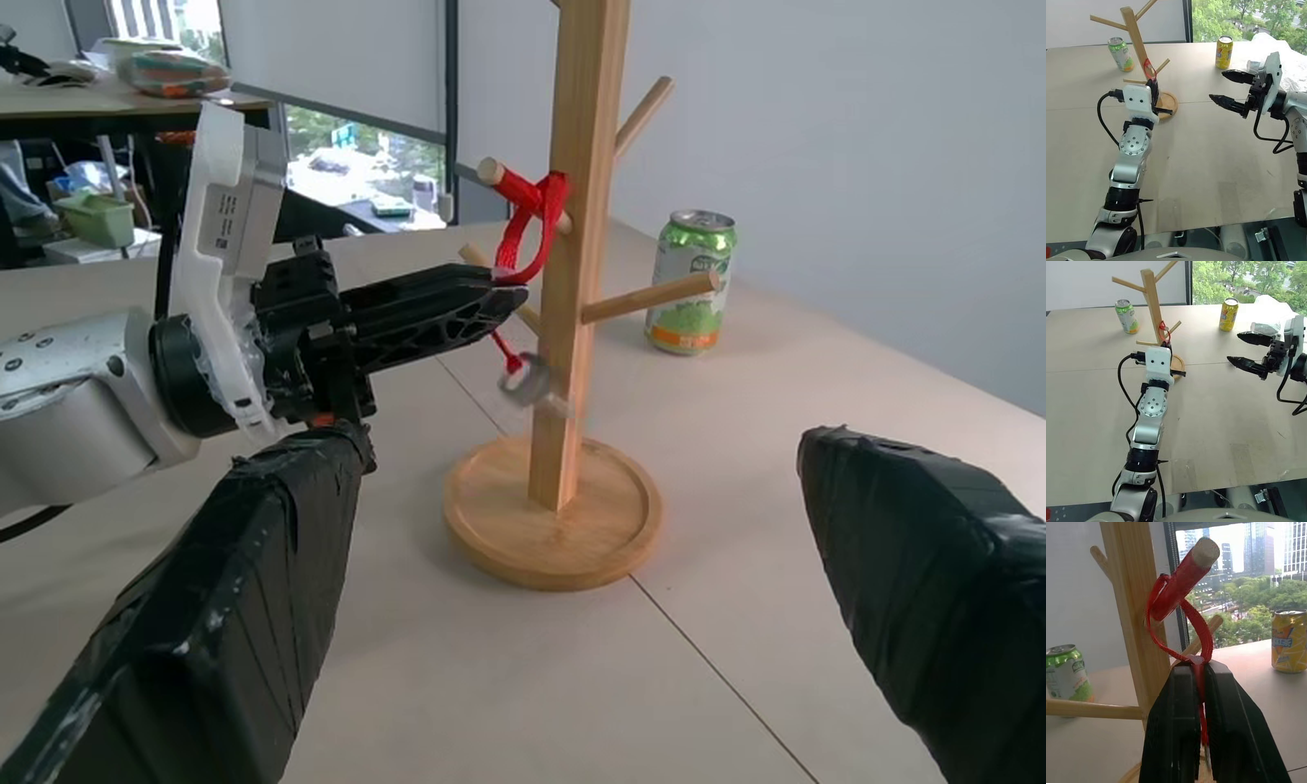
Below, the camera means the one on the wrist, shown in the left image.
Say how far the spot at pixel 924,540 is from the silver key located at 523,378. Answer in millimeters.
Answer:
Around 254 mm.
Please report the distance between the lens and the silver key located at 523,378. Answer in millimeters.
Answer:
Around 320 mm.
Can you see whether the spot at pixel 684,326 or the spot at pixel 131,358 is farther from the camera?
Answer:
The spot at pixel 684,326.
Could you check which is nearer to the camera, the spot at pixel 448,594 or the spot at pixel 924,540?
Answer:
The spot at pixel 924,540.
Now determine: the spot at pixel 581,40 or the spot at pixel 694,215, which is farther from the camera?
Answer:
The spot at pixel 694,215.
